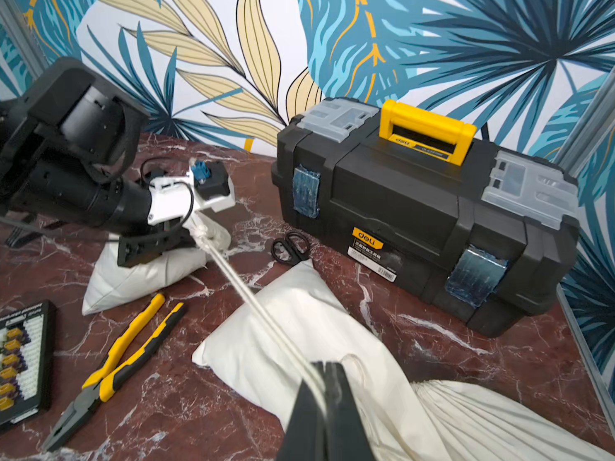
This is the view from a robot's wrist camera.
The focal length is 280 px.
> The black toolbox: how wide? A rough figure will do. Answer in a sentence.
Width-wise, the black toolbox comes in at 236mm.
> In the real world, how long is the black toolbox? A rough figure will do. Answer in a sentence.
The estimated length of the black toolbox is 393mm.
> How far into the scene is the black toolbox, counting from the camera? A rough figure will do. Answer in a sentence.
In camera coordinates, the black toolbox has a depth of 323mm.
